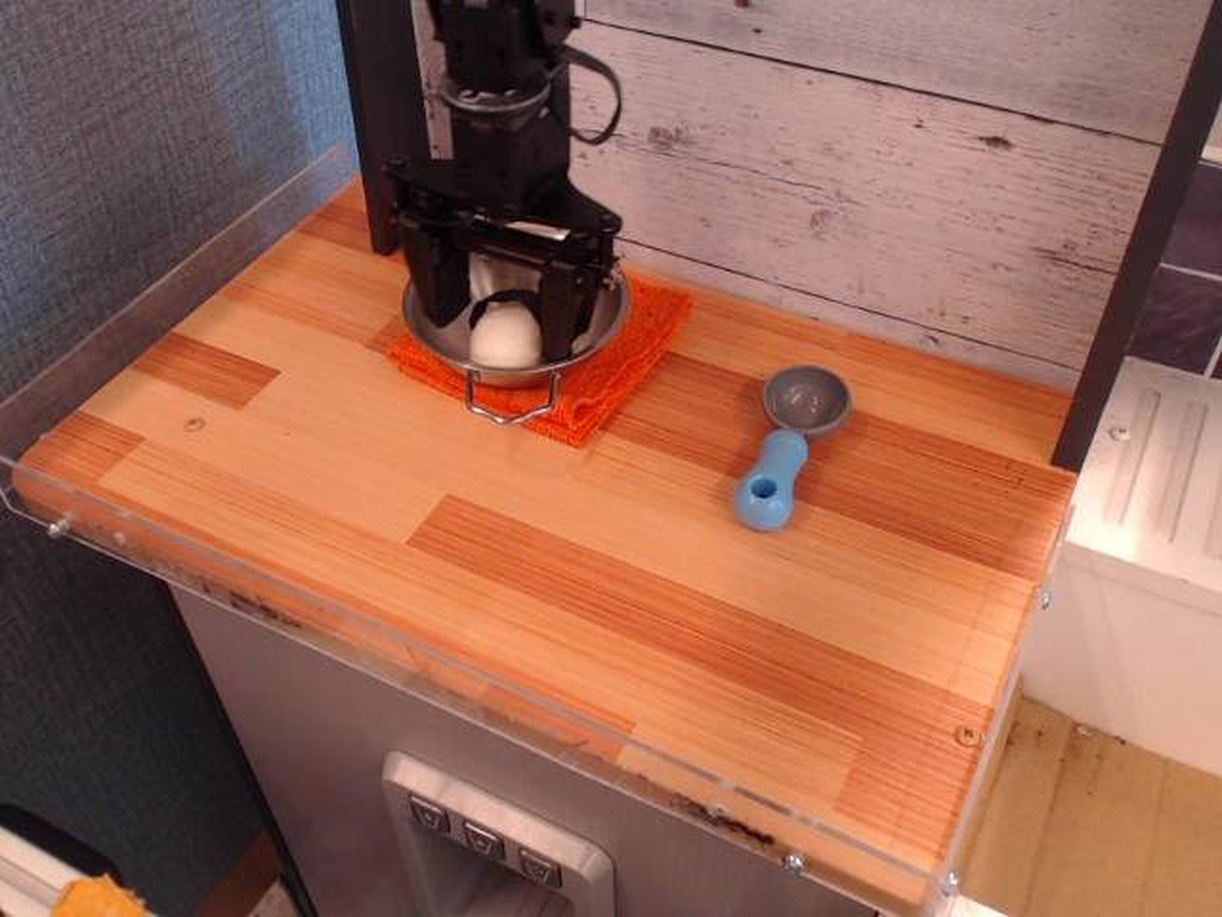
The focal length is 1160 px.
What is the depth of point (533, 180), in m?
0.44
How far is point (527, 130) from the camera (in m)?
0.42
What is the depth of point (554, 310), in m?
0.46
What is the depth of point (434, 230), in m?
0.47
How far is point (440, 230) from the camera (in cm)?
47.0
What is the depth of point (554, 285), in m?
0.45
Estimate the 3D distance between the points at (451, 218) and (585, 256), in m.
0.06
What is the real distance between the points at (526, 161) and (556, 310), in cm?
6.0
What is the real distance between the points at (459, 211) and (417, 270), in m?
0.03
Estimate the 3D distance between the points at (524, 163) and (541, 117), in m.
0.02
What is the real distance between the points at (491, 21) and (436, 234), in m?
0.10
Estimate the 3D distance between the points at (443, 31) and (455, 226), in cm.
7.9
